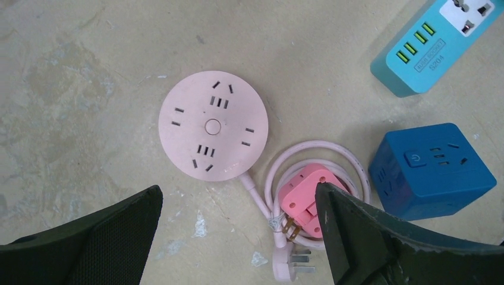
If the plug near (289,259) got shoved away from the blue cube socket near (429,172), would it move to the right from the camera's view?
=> no
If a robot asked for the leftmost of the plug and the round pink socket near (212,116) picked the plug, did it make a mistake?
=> yes
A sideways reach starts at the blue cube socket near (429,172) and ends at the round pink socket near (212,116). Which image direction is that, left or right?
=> left
